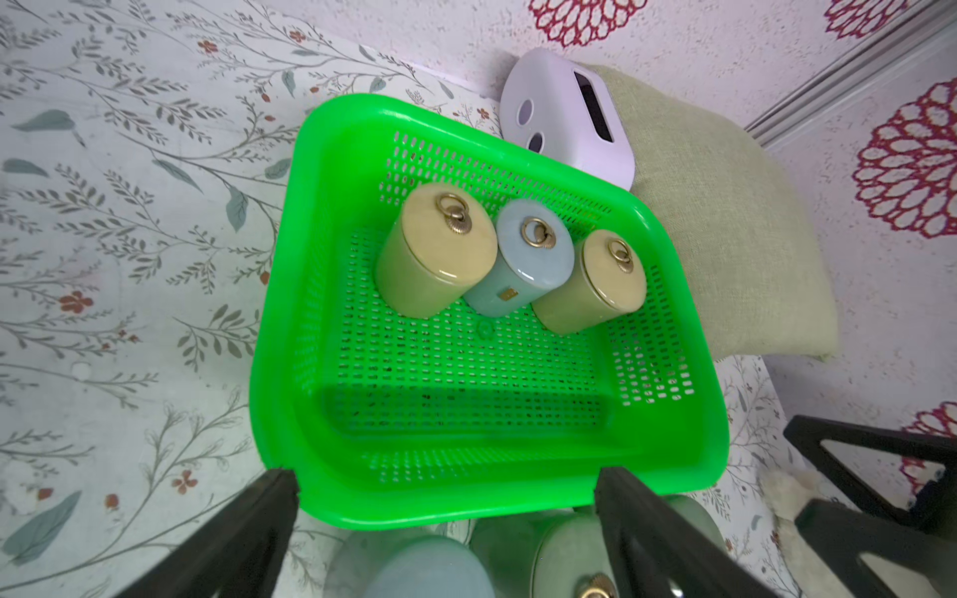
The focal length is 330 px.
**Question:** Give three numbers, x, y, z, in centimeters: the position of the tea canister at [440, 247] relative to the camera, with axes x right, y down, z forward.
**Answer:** (-1.0, -3.1, 23.0)

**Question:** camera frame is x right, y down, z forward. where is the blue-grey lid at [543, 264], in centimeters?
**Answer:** (7.1, -2.3, 26.8)

